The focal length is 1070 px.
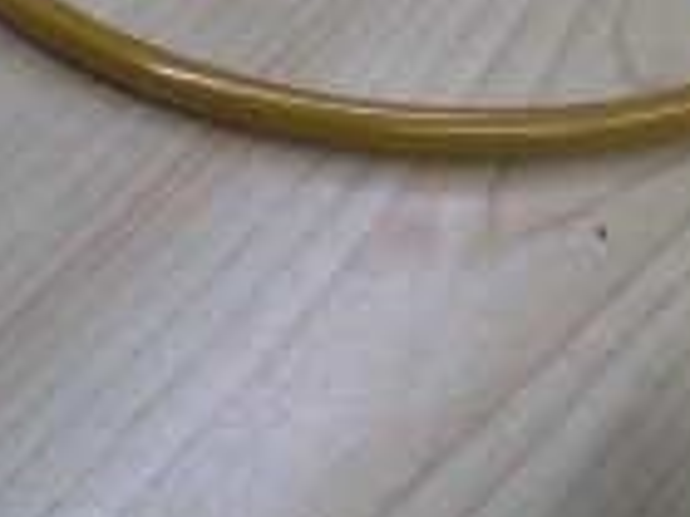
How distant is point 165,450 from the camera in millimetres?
102

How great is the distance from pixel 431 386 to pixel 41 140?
0.166 ft

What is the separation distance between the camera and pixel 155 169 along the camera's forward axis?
0.118 metres

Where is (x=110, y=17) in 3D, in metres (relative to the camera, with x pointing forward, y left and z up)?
(0.128, 0.028, 0.029)

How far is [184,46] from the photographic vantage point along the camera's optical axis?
0.417 feet

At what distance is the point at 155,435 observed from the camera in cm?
10.2

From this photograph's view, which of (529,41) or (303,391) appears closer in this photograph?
(303,391)

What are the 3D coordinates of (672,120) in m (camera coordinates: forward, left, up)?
(0.126, -0.034, 0.015)

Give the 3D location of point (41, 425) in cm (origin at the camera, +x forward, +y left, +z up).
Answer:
(10.1, 3.0, -1.6)

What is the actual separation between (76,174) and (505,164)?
0.047 meters

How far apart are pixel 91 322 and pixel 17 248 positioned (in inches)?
0.48

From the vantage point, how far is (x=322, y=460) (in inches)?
4.08

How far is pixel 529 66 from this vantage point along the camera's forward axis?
0.132 metres

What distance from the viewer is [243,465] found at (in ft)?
0.336

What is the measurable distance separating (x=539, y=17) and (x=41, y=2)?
0.193 ft

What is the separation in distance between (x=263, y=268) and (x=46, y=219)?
24 mm

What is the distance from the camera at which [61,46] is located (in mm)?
121

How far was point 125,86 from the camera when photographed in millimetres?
123

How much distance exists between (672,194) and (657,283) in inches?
0.46
